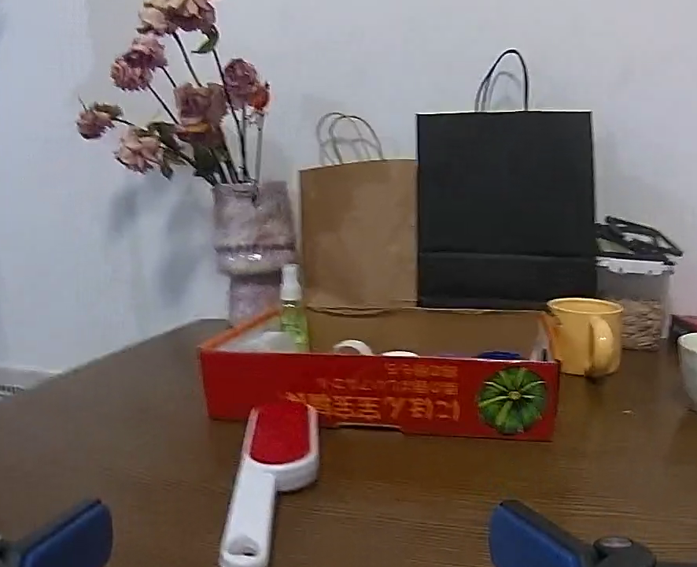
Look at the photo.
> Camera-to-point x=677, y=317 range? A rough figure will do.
In this image, the depth of point x=677, y=317 is roughly 778mm.
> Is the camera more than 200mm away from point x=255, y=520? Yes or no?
yes
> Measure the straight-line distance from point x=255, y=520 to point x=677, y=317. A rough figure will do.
The vector from point x=255, y=520 to point x=677, y=317 has a length of 718mm.
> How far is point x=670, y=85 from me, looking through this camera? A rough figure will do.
From where the picture was taken, point x=670, y=85 is about 774mm away.
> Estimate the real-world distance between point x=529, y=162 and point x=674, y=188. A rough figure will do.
In the real scene, point x=529, y=162 and point x=674, y=188 are separated by 256mm, point to point.
